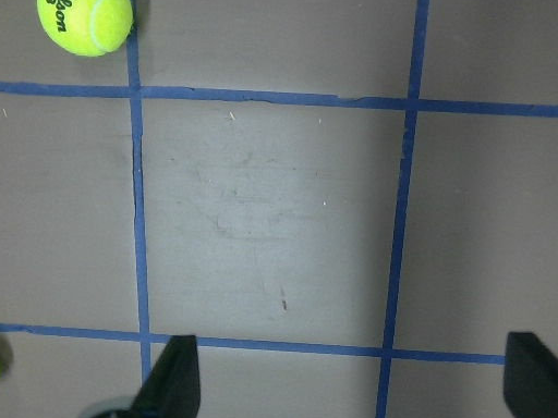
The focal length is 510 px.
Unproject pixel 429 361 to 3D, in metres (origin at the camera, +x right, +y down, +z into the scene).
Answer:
(0.147, 0.150, 0.486)

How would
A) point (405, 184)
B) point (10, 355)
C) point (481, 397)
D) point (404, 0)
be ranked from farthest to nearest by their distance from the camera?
1. point (10, 355)
2. point (481, 397)
3. point (405, 184)
4. point (404, 0)

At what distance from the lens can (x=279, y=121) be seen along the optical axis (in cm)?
44.4

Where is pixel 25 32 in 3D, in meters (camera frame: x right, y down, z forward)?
(-0.214, -0.150, 0.449)

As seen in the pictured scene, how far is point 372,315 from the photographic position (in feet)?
1.577

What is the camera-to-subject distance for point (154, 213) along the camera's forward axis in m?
0.478

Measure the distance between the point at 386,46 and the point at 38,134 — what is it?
1.029ft

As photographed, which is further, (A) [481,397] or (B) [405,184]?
(A) [481,397]

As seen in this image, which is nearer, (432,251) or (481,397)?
(432,251)

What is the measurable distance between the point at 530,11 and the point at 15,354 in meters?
0.576

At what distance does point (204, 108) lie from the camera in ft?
1.472

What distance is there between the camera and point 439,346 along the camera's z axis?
18.95 inches

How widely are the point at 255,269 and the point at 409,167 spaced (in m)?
0.170

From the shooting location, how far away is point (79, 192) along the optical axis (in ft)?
1.575

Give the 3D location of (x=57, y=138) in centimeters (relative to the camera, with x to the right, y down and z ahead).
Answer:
(-19.7, -6.2, 47.0)

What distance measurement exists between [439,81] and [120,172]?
0.955 ft

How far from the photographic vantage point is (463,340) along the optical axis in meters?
0.477

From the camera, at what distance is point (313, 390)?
0.507m

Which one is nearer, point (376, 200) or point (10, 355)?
point (376, 200)

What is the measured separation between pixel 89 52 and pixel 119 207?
0.462ft

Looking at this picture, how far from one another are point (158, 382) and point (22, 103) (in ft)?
1.380

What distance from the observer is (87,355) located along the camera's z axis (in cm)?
52.4

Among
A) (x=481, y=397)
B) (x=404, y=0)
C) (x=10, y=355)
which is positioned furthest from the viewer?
(x=10, y=355)
